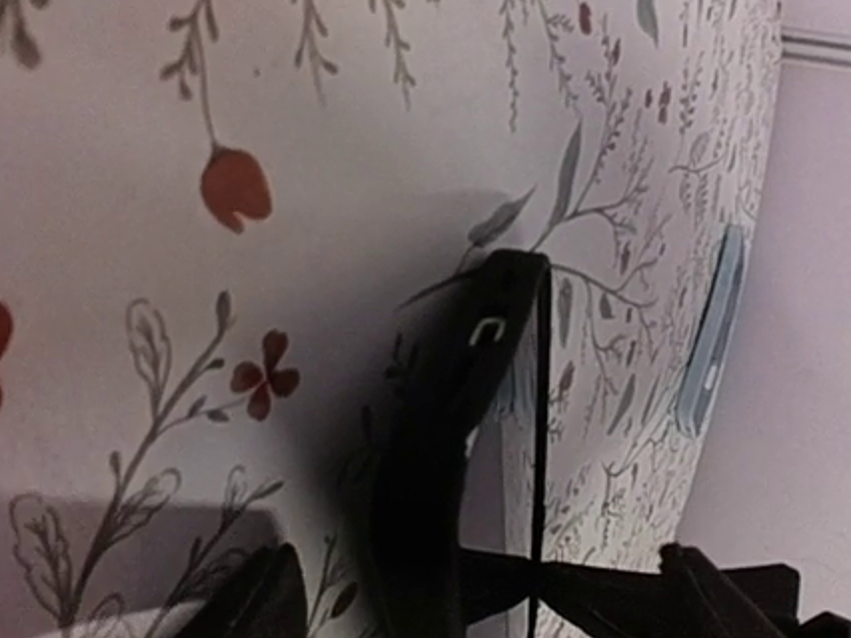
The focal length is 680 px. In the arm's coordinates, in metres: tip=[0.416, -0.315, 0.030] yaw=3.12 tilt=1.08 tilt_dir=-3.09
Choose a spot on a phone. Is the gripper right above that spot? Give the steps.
Phone: pixel (478, 395)
Where the gripper would land: (419, 557)
Gap right in the picture ~ 0.022 m
Gap up in the picture ~ 0.018 m
Picture right, in the arm's axes = (cos(yaw), sin(yaw)) = (cos(3.12), sin(3.12)) = (-1.000, 0.022)
Picture up, in the arm's axes = (-sin(yaw), cos(yaw)) = (-0.022, -1.000)
Move = gap right * picture right + gap up * picture up = 0.022 * (-1.000, 0.022) + 0.018 * (-0.022, -1.000) = (-0.022, -0.018) m
Target = tip + move = (0.416, -0.315) + (-0.022, -0.018) = (0.394, -0.333) m
Distance to move = sqrt((-0.022)**2 + (-0.018)**2) = 0.028 m
Lined up (within 0.02 m)? 0.028 >= 0.02, so no
